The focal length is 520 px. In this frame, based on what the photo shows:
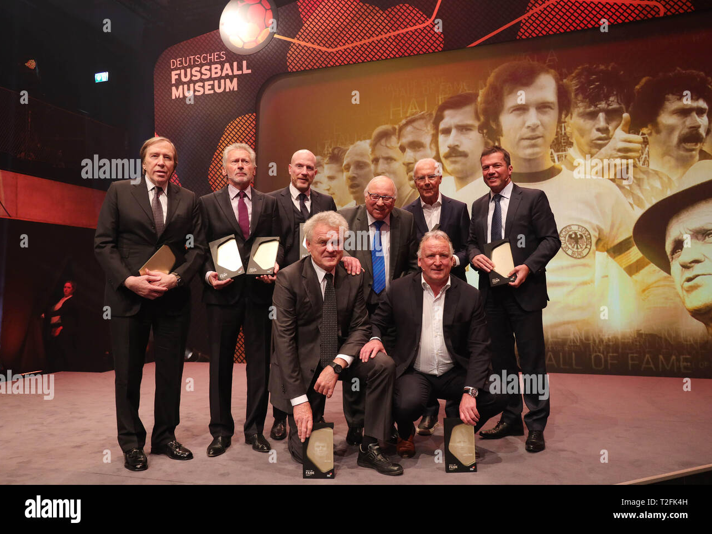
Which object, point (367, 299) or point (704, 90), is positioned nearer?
point (367, 299)

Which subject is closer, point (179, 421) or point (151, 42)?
point (179, 421)

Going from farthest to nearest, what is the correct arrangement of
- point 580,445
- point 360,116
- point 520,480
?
point 360,116, point 580,445, point 520,480

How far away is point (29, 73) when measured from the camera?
5.38 meters

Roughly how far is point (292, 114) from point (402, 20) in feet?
5.29

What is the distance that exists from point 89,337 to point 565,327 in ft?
16.9

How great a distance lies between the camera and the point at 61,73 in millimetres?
5705

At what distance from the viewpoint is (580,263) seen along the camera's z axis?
530 centimetres

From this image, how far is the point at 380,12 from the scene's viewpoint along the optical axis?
568cm

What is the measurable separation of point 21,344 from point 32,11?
11.4ft

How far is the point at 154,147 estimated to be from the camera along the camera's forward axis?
9.50 feet

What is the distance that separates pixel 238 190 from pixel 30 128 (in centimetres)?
350

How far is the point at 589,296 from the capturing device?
5.26m

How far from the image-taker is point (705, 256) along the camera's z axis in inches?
193

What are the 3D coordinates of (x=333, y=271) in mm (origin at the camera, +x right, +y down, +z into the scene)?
(-123, 25, 2877)

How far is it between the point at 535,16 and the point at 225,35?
3487mm

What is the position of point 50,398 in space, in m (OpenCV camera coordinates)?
(-2.65, 1.15, 4.49)

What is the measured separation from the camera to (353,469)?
8.86 feet

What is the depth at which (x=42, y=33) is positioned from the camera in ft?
18.1

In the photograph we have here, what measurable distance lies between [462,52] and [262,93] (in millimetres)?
2347

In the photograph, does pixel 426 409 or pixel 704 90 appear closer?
pixel 426 409

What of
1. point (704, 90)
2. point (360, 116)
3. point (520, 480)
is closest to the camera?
point (520, 480)

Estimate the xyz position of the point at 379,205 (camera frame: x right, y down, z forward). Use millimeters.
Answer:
(144, -372, 3131)
